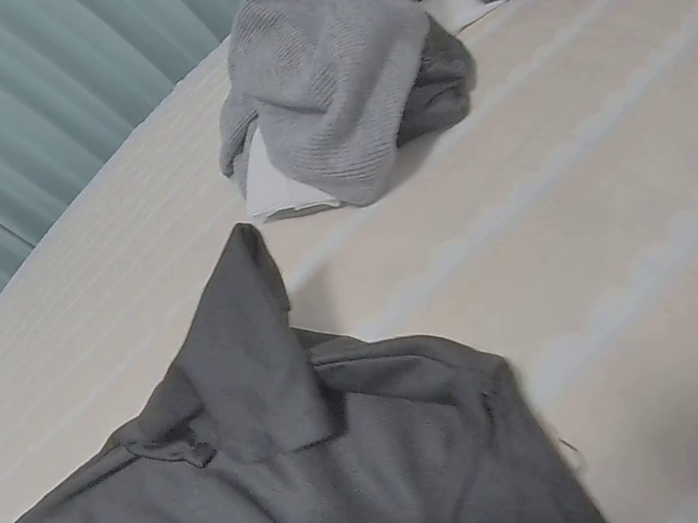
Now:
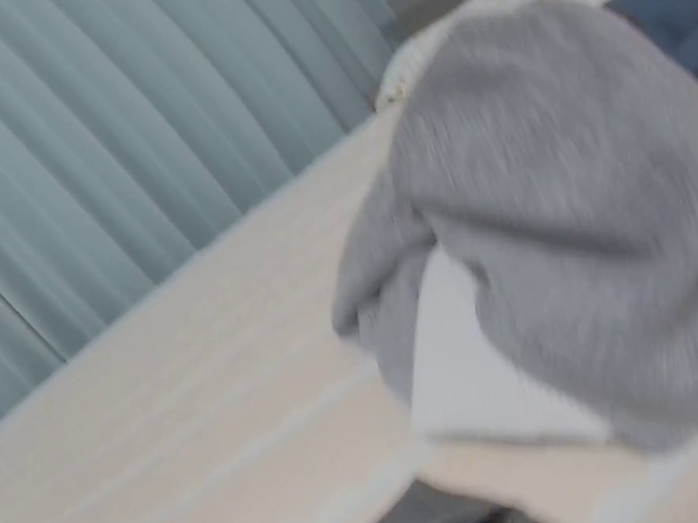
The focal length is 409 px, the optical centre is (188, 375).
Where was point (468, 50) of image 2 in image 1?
[256, 6]
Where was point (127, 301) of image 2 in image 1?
[82, 182]
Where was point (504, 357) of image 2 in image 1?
[279, 171]
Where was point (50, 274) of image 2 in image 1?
[5, 174]
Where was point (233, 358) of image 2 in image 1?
[167, 208]
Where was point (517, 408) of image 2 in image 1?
[289, 195]
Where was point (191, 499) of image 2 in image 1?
[148, 293]
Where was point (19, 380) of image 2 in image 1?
out of view
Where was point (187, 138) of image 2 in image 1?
[112, 24]
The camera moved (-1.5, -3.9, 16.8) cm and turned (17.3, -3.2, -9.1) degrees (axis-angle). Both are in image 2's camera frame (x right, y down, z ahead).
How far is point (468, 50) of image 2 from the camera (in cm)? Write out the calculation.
Same point in image 1: (256, 6)
Lens distortion: too large to triangulate
Depth: about 11.8 cm
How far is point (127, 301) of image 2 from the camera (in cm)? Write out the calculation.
Same point in image 1: (82, 182)
Lens distortion: too large to triangulate
Depth: about 133.4 cm
